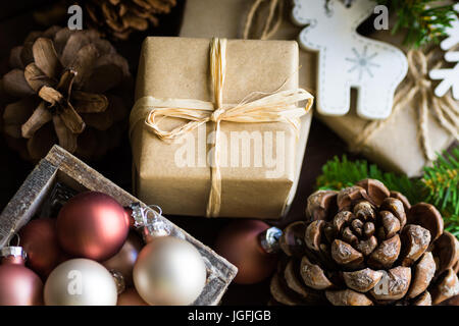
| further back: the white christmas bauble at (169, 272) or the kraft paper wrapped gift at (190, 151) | The kraft paper wrapped gift. |
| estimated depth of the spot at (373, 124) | 385 millimeters. |
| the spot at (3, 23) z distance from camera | 405 millimeters. |
